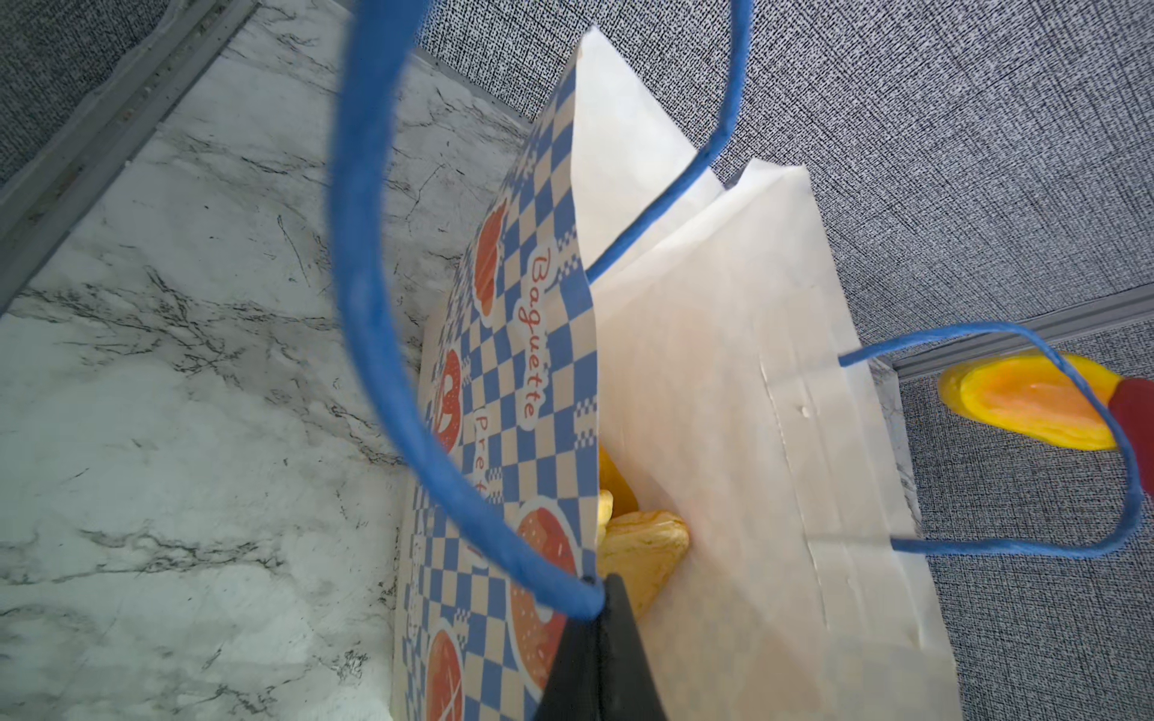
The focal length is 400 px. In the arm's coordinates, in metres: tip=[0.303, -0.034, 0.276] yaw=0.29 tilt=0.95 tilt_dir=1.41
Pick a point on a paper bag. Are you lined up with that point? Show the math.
Paper bag: at (755, 422)
Where the gripper would land if it went straight down: (586, 600)
Error right in the image ~ 0.114 m
Error up in the image ~ 0.059 m
Image right, in the arm's axes = (cos(yaw), sin(yaw)) = (cos(0.29), sin(0.29)) = (0.958, 0.286)
Image up, in the arm's axes = (-sin(yaw), cos(yaw)) = (-0.286, 0.958)
Move = error right * image right + error up * image up = 0.114 * (0.958, 0.286) + 0.059 * (-0.286, 0.958) = (0.092, 0.089) m
Goal = tip + move = (0.303, -0.034) + (0.092, 0.089) = (0.395, 0.055) m
Length of the move = sqrt(0.092**2 + 0.089**2) = 0.128 m
Lined up (within 0.02 m)? 0.128 >= 0.02, so no
